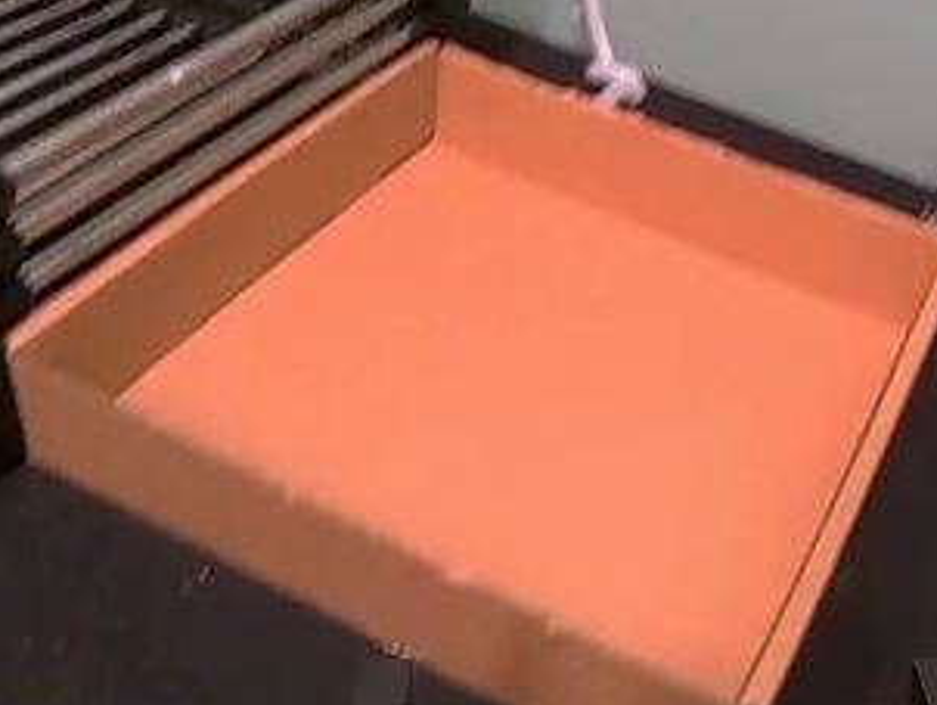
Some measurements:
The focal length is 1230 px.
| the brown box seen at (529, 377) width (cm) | 20 |
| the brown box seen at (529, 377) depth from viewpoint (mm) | 363 |
